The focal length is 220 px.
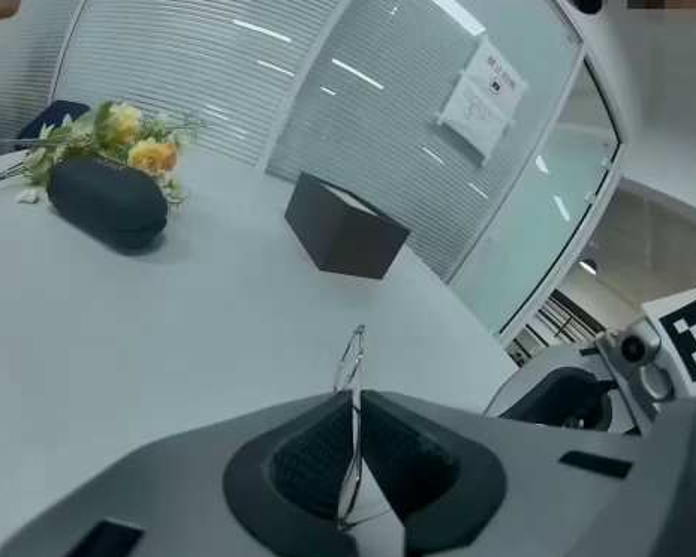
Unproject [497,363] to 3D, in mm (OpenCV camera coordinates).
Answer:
(248, 140, 318)

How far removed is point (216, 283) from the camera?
19.4 centimetres

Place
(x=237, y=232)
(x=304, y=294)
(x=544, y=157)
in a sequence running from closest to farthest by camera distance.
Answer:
(x=304, y=294) < (x=237, y=232) < (x=544, y=157)

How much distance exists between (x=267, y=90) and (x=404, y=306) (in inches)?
33.22

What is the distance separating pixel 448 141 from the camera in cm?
84.4

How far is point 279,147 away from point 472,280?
1532 mm

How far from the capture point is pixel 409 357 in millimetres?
234

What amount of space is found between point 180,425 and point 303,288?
18.2cm

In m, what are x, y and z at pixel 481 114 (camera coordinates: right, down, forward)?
(0.579, -0.728, 0.781)

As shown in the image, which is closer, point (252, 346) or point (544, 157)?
point (252, 346)

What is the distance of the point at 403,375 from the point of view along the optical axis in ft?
0.67

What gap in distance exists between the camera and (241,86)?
60.9 cm

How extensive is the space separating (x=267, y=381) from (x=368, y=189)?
89.0 cm

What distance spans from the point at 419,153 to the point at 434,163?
0.288 ft

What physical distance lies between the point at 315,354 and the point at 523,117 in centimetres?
139.7

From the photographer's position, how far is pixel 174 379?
10.8 cm

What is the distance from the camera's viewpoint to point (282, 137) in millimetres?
735

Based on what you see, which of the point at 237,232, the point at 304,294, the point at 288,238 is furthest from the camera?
the point at 288,238

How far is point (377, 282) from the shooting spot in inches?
14.58

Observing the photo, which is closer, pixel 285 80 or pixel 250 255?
pixel 250 255

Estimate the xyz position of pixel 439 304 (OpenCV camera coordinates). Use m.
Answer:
(0.178, 0.051, 0.419)

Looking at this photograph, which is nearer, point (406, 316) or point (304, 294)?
point (304, 294)

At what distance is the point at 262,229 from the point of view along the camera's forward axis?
33.9 cm
